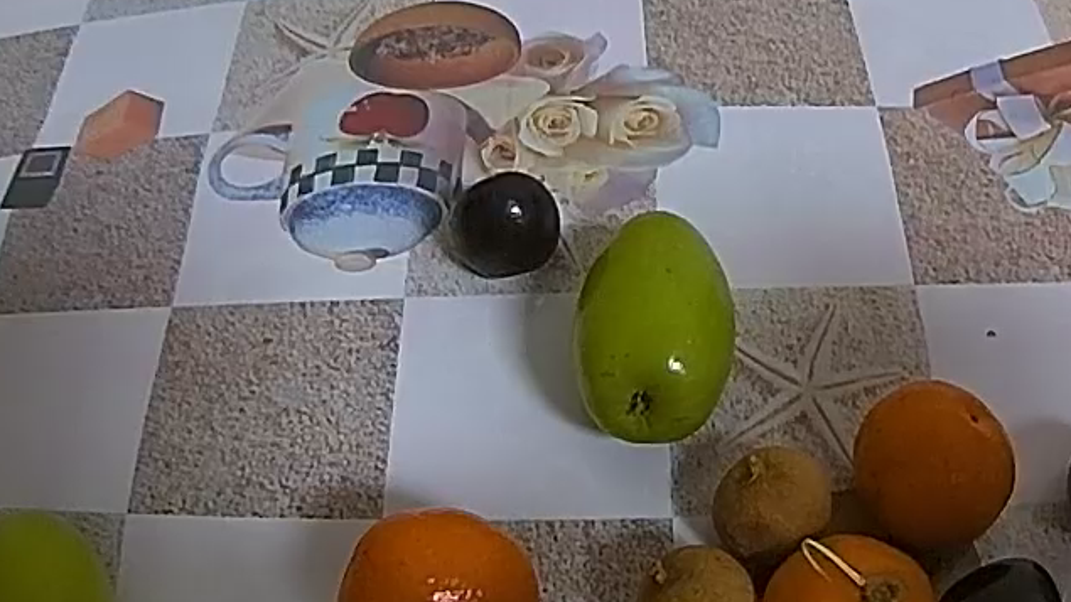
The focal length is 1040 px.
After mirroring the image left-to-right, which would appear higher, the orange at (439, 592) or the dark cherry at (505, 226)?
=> The dark cherry.
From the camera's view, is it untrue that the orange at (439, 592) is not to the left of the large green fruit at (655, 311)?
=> Yes.
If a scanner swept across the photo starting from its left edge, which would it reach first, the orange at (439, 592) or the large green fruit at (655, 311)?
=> The orange.
